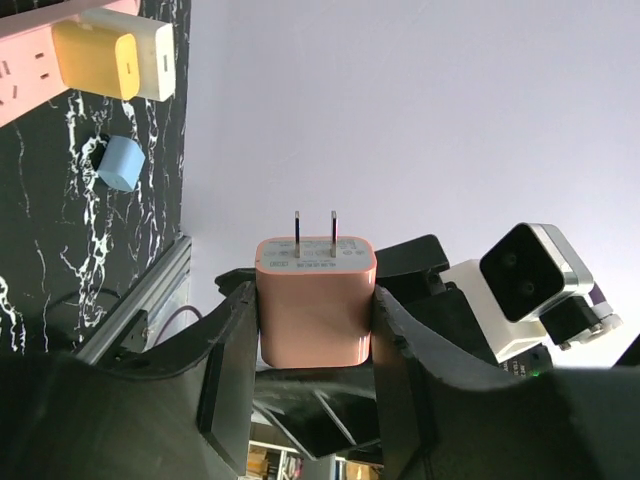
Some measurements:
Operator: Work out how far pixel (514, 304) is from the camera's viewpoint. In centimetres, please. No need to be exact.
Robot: 20 cm
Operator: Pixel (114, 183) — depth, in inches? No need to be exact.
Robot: 16 in
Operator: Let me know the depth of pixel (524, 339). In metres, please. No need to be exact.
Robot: 0.20 m
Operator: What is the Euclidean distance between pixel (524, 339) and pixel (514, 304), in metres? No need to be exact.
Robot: 0.02 m
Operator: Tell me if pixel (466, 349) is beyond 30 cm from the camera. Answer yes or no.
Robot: No
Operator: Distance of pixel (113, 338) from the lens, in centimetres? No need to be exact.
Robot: 50 cm
